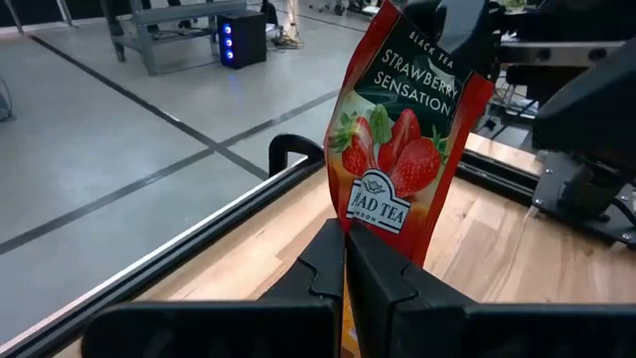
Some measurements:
**Say whether point 340,268 is located less than 0.096m from the camera that shot this. Reply YES or NO.**
YES

**Say whether point 21,111 is located less than 1m from the camera that shot this. Reply YES or NO.**
NO

**Say whether point 112,232 is located less than 2.6m from the camera that shot this. Reply YES or NO.**
YES

**Say whether the held tea sachet at 403,139 is located less than 0.24m from the camera that shot this. Reply YES or NO.**
YES

**Say whether point 319,33 is located less than 2m from the camera that shot this. Reply YES or NO.**
NO

**Say whether point 368,153 is located less than 0.08m from the camera that shot this. Reply YES or NO.**
NO

**Is point 125,229 less than 0.6m out from the lens? Reply YES or NO.**
NO

**I'd like the distance from the camera to point 165,78. In meters, please.**
3.03

